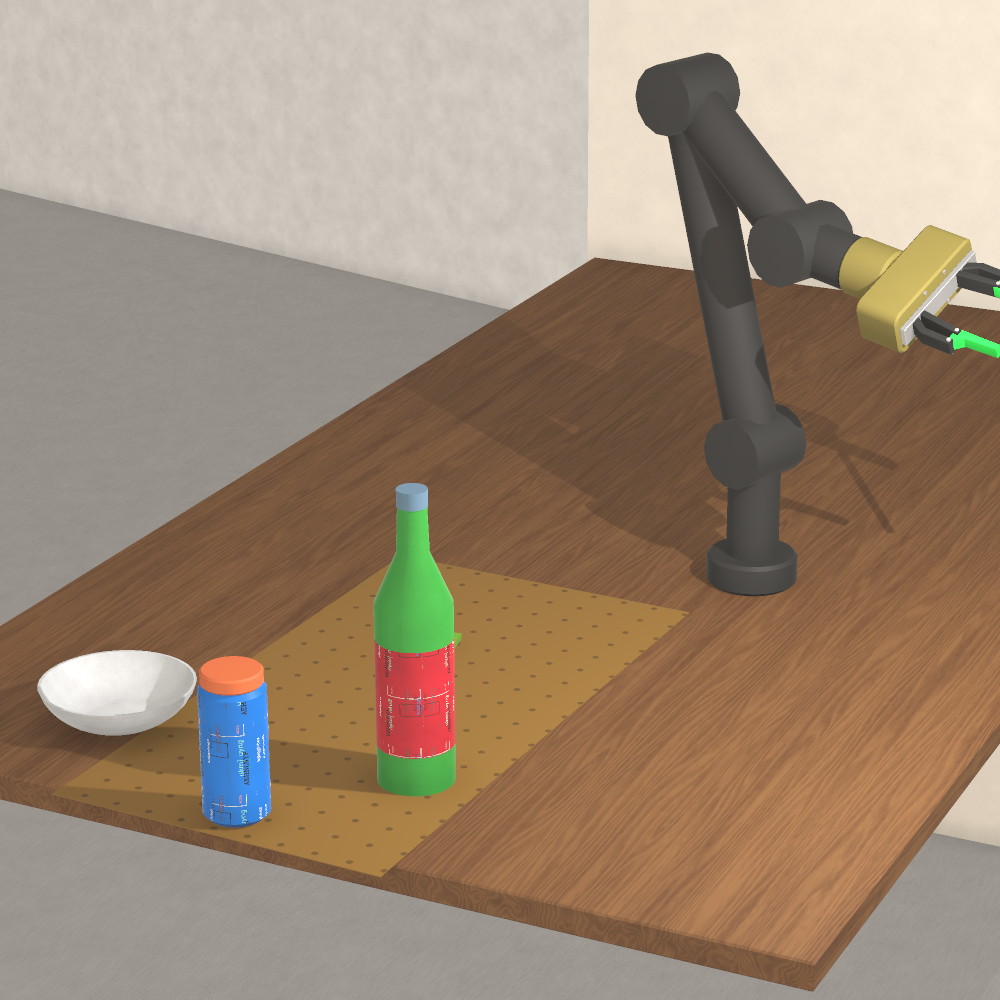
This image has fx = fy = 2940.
Relative to the camera, pixel (238, 758) sits at a depth of 2.7 metres.
The range from the camera to the bottle located at (414, 660) is 2.8 metres.
In the comparison between the jar located at (234, 741) and pixel (376, 191), the closer to the camera is the jar located at (234, 741).
Of pixel (846, 444) and pixel (425, 679), the more distant from the viewpoint is pixel (846, 444).
Subtracting the depth of pixel (311, 847) from that of pixel (506, 256) gives 4.4 metres.
A straight line from the bowl located at (117, 690) to the jar located at (234, 741) would be 0.3 metres long.
Pixel (425, 679) and pixel (506, 256) sit about 4.4 metres from each other.
